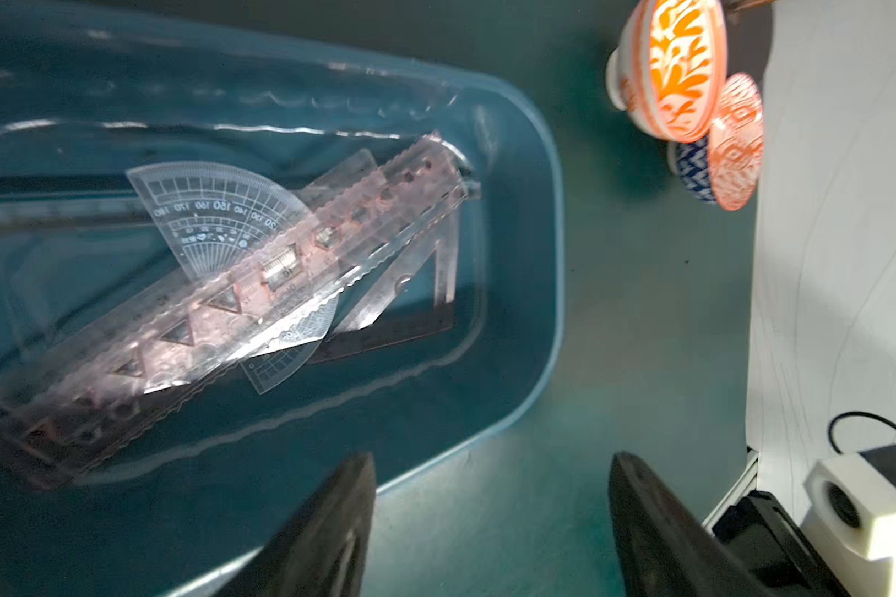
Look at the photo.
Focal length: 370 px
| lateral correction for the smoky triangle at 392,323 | Left |
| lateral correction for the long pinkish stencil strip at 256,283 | Left: 0.105 m |
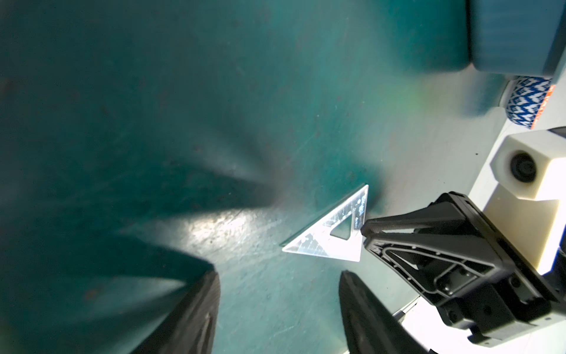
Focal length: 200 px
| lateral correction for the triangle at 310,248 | Right |
